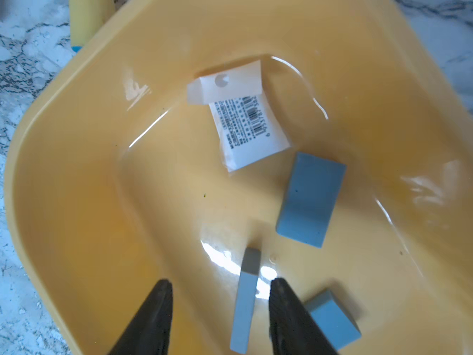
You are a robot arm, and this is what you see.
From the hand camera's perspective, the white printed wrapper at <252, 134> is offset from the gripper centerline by 4.1 centimeters up.
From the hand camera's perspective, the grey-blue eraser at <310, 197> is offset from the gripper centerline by 1.5 centimeters up.
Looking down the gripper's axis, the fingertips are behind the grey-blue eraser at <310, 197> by 4.1 centimeters.
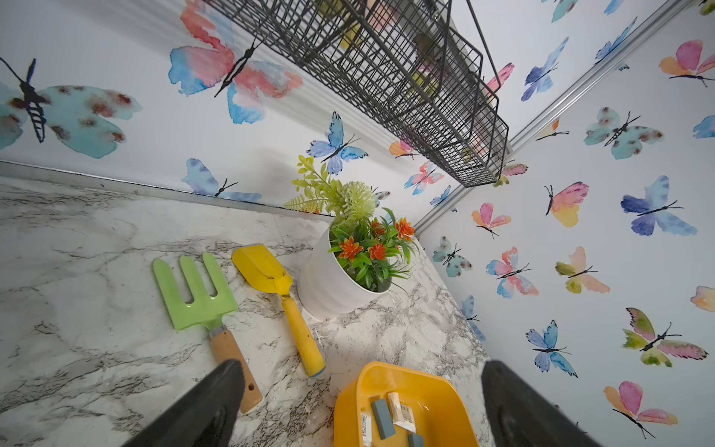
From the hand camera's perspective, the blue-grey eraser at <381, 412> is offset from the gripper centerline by 30.8 centimeters down.
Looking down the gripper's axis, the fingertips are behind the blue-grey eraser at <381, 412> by 15.4 centimeters.
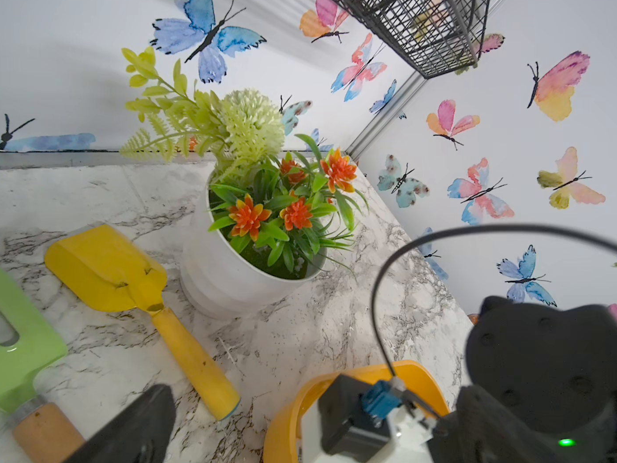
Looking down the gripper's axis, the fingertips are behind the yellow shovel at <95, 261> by 15.0 centimeters.
